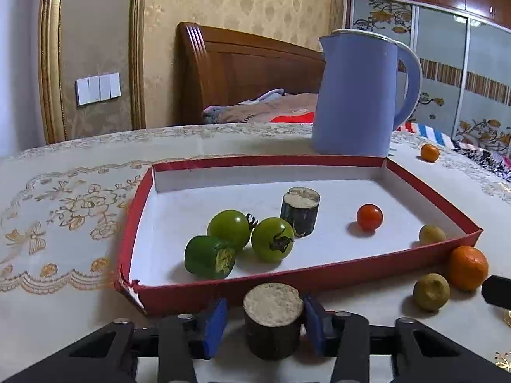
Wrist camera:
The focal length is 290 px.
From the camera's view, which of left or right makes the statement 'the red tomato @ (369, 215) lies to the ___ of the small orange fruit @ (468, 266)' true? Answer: left
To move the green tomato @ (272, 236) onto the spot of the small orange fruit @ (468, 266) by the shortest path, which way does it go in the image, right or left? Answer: right
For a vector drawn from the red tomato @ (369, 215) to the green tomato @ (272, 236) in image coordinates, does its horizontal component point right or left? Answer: left
